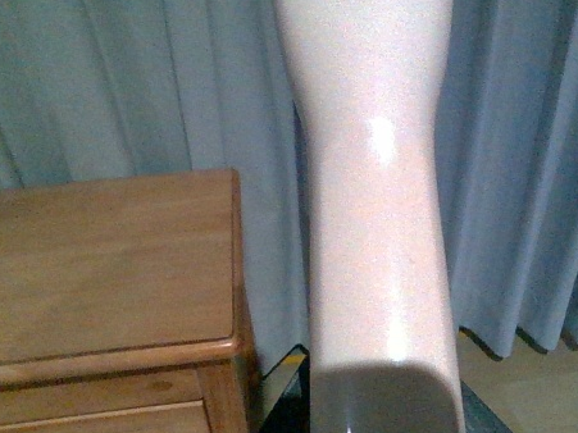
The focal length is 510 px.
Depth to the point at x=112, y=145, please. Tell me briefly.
Approximately 80.9 centimeters.
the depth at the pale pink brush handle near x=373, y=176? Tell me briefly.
The camera is 8.6 centimeters from the pale pink brush handle near x=373, y=176.
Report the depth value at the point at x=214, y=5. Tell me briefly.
Roughly 72.9 centimeters.
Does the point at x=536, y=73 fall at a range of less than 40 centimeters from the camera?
Nope.
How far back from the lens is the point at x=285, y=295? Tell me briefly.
Estimated at 101.1 centimeters.
